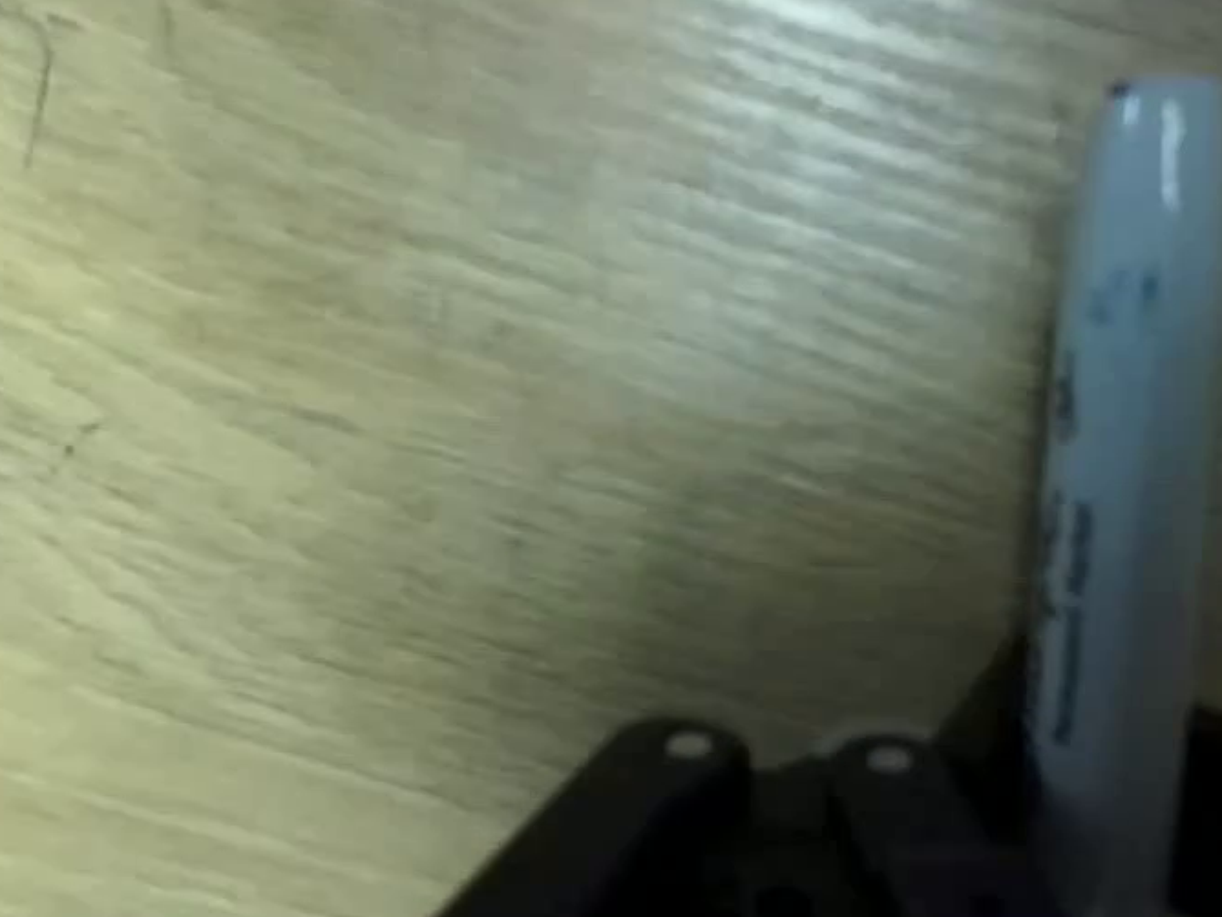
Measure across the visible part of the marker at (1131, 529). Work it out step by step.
Real size ≈ 1.7 cm
Opposite edges: (1034, 521), (1205, 536)
Size in pixels = sqrt((1205 - 1034)^2 + (536 - 521)^2) = 172 px
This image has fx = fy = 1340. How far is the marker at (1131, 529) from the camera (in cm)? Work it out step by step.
Depth = focal length * real size / size in pixels = 1340 * 1.7 / 172 = 13.2 cm
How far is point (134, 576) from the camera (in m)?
0.182
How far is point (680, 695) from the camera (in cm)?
17.8
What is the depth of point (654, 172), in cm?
16.7
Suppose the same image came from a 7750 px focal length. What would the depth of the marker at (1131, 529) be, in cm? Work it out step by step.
Depth = focal length * real size / size in pixels = 7750 * 1.7 / 172 = 76.6 cm
